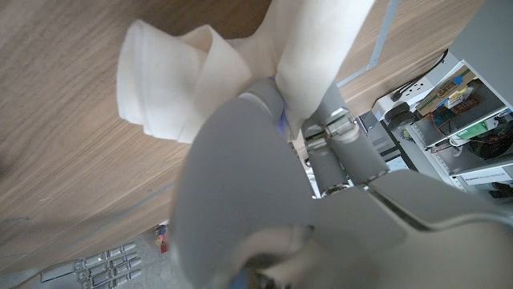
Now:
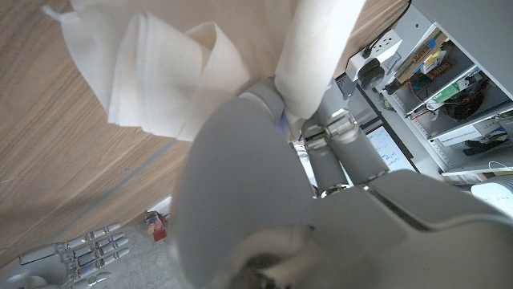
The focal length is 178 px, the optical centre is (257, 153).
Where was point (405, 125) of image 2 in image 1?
[424, 158]
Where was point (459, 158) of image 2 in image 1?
[484, 199]
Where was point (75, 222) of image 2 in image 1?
[93, 233]
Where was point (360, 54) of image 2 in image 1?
[389, 96]
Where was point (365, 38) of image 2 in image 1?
[395, 82]
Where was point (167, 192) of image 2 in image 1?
hidden
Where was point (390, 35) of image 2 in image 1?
[422, 81]
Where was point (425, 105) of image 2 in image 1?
[448, 140]
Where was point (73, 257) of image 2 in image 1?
[88, 275]
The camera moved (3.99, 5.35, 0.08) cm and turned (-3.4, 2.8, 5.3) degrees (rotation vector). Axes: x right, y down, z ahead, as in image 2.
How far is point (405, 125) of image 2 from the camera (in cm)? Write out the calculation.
Same point in image 1: (424, 158)
Lens distortion: small
Without the rotation = (424, 158) rotated by (3.4, -2.8, -5.3) degrees = (408, 133)
Shift in y = 133 - 125 = 8 px, too small to triangulate
Estimated depth: about 200.4 cm
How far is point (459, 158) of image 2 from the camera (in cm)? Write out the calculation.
Same point in image 1: (484, 199)
Lens distortion: small
Without the rotation = (484, 199) rotated by (3.4, -2.8, -5.3) degrees = (463, 166)
Shift in y = 166 - 158 = 8 px, too small to triangulate
Estimated depth: about 178.9 cm
